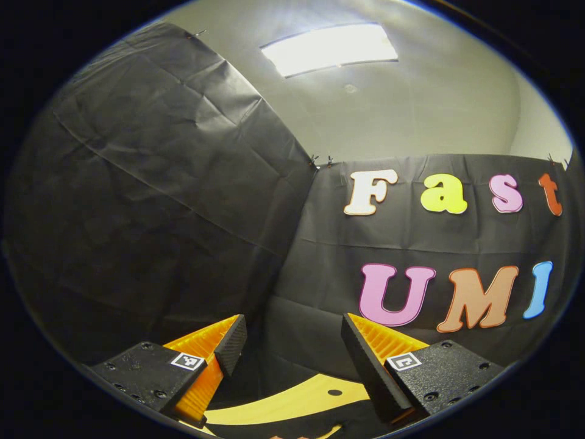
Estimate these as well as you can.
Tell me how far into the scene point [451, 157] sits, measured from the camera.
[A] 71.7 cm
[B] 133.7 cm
A
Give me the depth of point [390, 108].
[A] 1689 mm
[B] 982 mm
A
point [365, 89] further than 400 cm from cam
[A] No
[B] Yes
A
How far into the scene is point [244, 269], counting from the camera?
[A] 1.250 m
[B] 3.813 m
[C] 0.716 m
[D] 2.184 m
C
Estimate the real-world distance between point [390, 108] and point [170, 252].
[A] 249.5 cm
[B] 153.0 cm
A
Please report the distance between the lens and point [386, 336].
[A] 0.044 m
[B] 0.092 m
B
